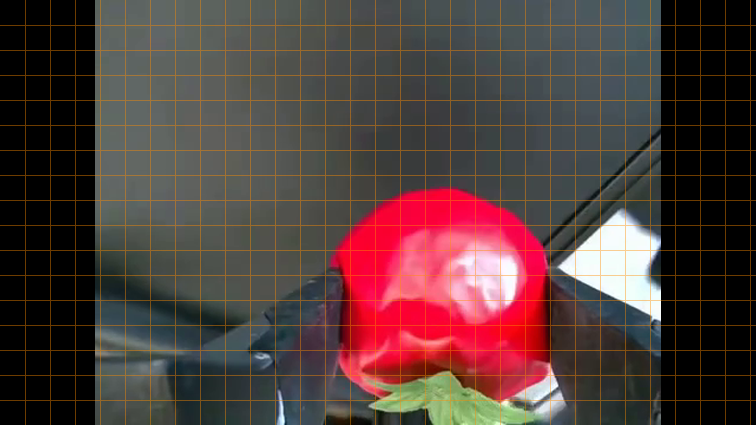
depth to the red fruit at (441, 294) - 3.3 inches
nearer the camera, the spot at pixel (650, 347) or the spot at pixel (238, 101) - the spot at pixel (650, 347)
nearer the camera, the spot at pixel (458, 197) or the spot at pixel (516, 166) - the spot at pixel (458, 197)
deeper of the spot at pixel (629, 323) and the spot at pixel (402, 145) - the spot at pixel (402, 145)
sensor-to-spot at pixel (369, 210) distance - 7.2 inches
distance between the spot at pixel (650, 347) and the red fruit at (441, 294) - 1.5 inches
